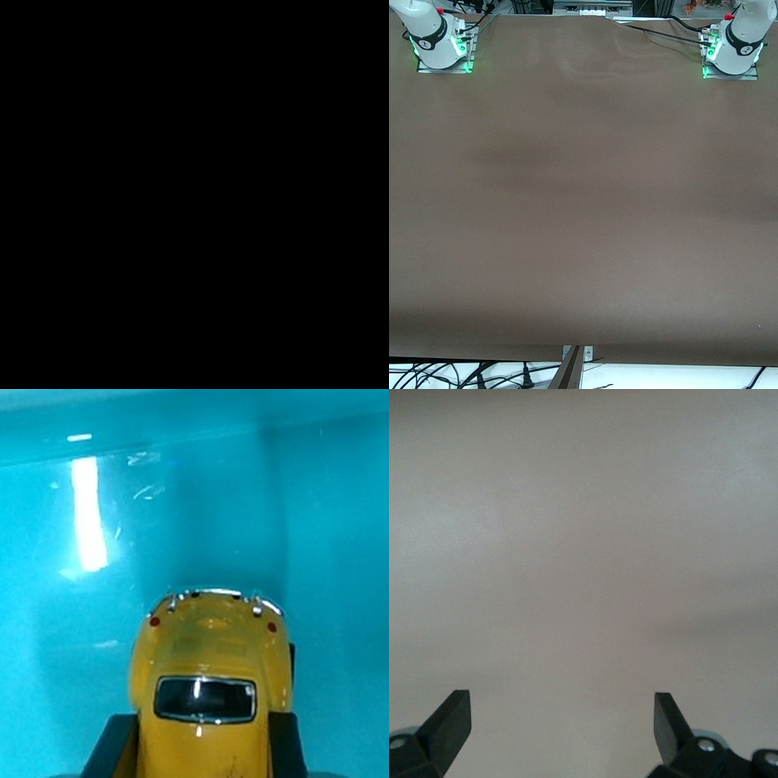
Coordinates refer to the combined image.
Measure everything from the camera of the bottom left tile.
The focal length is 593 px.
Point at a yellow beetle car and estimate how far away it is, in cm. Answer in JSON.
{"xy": [202, 740], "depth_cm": 14.6}
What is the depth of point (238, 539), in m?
0.195
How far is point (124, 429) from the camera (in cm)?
14.6
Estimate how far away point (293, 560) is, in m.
0.198
